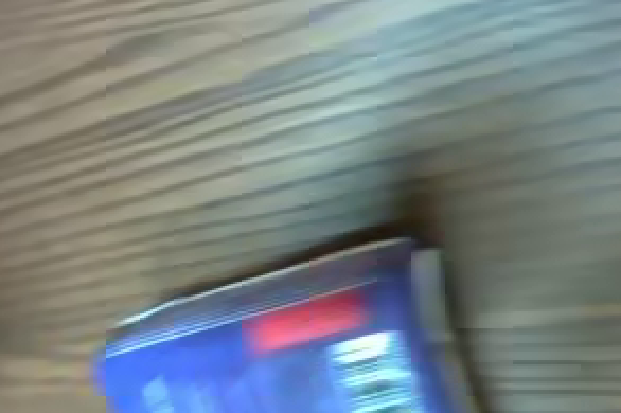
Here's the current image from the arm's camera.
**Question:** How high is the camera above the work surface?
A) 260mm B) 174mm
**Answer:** A)

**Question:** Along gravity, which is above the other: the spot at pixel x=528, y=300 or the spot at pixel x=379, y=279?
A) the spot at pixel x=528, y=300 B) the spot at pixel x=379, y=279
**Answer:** B)

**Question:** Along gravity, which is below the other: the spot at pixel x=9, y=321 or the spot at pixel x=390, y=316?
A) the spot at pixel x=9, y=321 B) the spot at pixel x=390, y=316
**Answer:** A)

